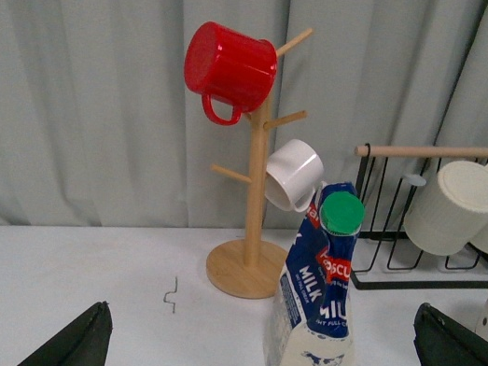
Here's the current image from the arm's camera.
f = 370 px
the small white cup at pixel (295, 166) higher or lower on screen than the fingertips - higher
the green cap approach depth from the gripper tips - 16.1cm
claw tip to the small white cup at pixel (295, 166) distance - 38.1cm
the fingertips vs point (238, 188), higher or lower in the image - lower
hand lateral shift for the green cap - 7.9cm right
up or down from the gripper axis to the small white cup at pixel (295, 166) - down
